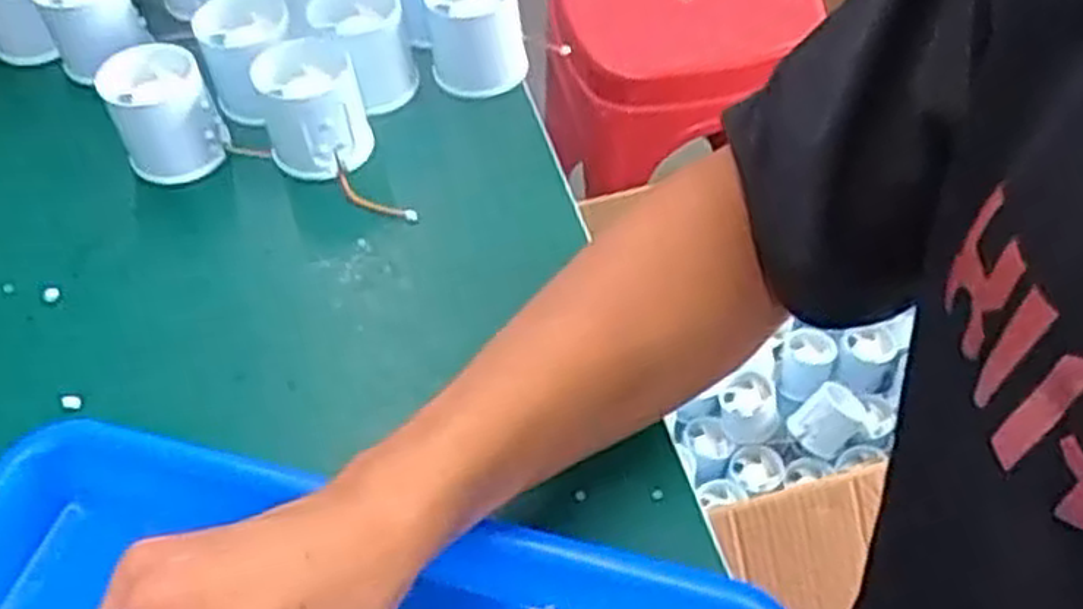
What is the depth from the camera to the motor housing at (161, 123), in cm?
55.3
